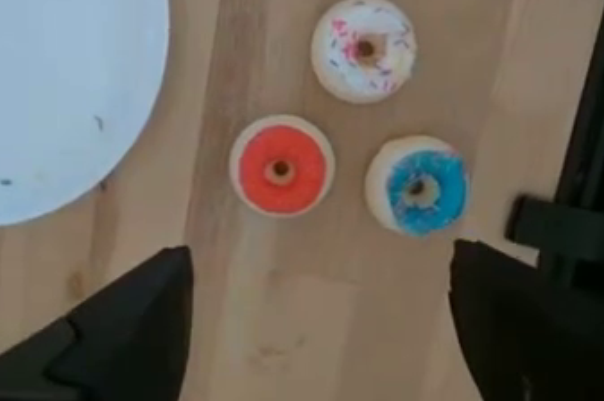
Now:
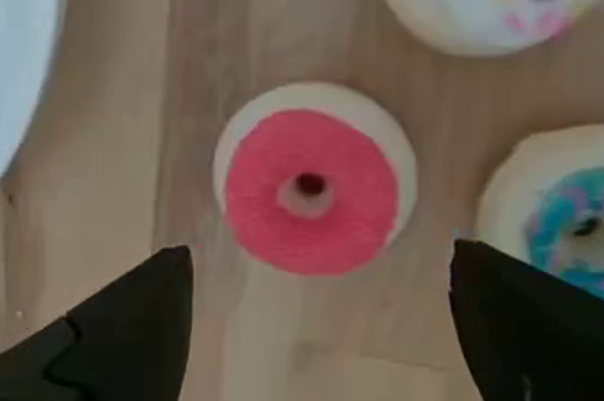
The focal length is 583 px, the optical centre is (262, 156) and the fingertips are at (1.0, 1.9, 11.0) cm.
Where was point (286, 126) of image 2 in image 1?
[271, 133]
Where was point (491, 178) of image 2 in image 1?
[371, 162]
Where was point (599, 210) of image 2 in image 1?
[419, 174]
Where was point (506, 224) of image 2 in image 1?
[378, 183]
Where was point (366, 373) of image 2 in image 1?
[311, 290]
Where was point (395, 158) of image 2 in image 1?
[324, 151]
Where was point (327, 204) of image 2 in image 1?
[290, 177]
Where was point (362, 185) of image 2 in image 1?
[308, 165]
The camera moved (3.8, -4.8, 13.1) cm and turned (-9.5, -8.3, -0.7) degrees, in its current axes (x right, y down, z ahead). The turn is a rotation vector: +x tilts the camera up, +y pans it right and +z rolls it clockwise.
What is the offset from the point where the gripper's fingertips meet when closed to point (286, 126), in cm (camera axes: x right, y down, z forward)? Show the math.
Same point in image 1: (271, 133)
Lens distortion: small
With the camera's turn undone = (271, 133) rotated by (9.5, 8.3, 0.7) degrees = (358, 34)
Shift in y = 34 - 126 = -92 px
Pixels from centre = 34 - 156 = -122 px
Depth = (focal length * move down - pixels from centre * move ahead) / shift = (583 * (-4.8) - (-122) * 13.1) / (-92) = (-2798.4 - (-1598.2)) / (-92) = -1200.2 / (-92) = 13.0 cm
Right of the camera = (x - centre x) * depth / focal length = (286 - 262) * 13.0 / 583 = 0.5 cm
Down from the camera = (y - centre y) * depth / focal length = (126 - 156) * 13.0 / 583 = -0.7 cm
From the fingertips = (right, down, depth) - fingertips = (0.5, -0.7, 13.0) - (1.0, 1.9, 11.0) = (-0.5, -2.6, 2.0) cm
Between the fingers? no
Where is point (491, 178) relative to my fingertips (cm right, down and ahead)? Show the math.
Same point in image 1: (371, 162)
Lens distortion: small
With the camera's turn undone = (371, 162) rotated by (9.5, 8.3, 0.7) degrees = (464, 65)
Shift in y = 65 - 178 = -113 px
Pixels from centre = 65 - 156 = -91 px
Depth = (focal length * move down - pixels from centre * move ahead) / shift = (583 * (-4.8) - (-91) * 13.1) / (-113) = (-2798.4 - (-1192.1)) / (-113) = -1606.3 / (-113) = 14.2 cm
Right of the camera = (x - centre x) * depth / focal length = (491 - 262) * 14.2 / 583 = 5.6 cm
Down from the camera = (y - centre y) * depth / focal length = (178 - 156) * 14.2 / 583 = 0.5 cm
From the fingertips = (right, down, depth) - fingertips = (5.6, 0.5, 14.2) - (1.0, 1.9, 11.0) = (4.6, -1.4, 3.2) cm
Between the fingers? no
